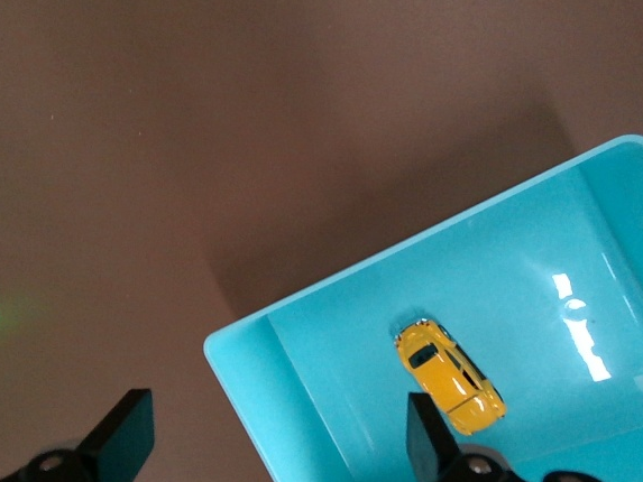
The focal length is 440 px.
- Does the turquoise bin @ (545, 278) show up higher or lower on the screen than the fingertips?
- Higher
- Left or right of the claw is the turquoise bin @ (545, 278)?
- Right
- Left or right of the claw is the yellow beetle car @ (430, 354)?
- Right
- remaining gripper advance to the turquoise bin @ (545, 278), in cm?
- 18.7 centimetres
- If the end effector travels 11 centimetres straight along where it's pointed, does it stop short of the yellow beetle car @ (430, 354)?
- Yes
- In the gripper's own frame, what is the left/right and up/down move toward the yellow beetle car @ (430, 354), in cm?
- Right: 11.0 centimetres; down: 5.4 centimetres
